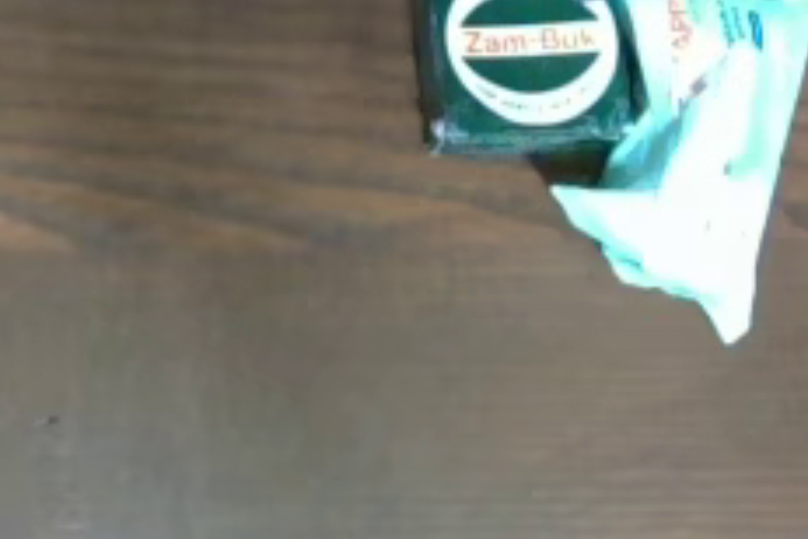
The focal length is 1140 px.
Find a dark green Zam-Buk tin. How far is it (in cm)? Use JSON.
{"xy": [522, 50], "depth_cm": 36.1}
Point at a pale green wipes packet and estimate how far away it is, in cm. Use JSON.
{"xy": [676, 211], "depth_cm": 34.6}
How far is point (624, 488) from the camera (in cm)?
36.8
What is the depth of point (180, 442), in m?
0.36
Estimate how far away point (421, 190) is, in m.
0.38
